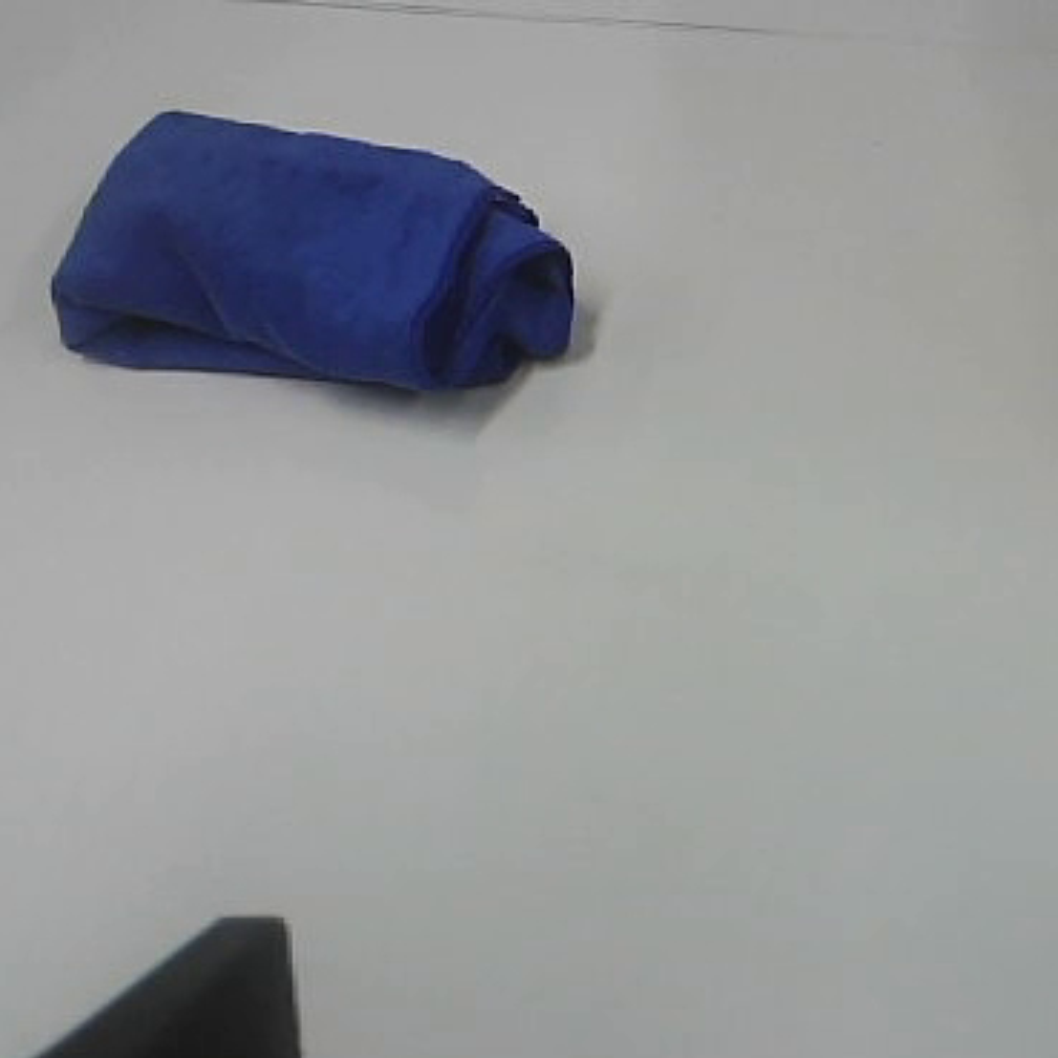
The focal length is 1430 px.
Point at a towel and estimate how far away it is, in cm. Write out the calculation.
Location: (236, 245)
Endpoints: (77, 233), (571, 273)
Apparent size = √((571 − 77)² + (273 − 233)²) = 496 px
Real size ≈ 16.6 cm
Depth = focal length × real size / apparent size = 1430 × 16.6 / 496 = 47.9 cm
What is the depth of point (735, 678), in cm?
41.5
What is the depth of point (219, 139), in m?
0.492
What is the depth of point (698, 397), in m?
0.488
